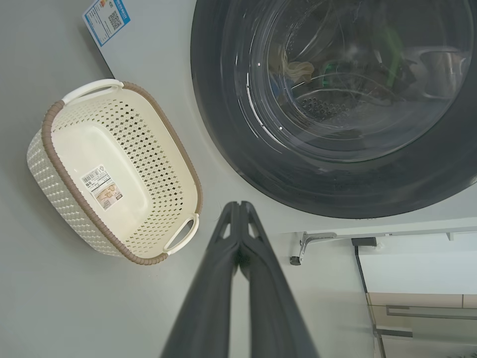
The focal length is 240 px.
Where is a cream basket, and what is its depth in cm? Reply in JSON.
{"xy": [111, 168], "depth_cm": 52.0}
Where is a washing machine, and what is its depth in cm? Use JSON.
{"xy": [360, 113], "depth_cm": 41.9}
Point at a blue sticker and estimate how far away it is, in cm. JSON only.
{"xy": [107, 16], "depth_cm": 47.8}
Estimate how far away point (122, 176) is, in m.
0.54
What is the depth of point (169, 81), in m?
0.49
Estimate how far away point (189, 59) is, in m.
0.45
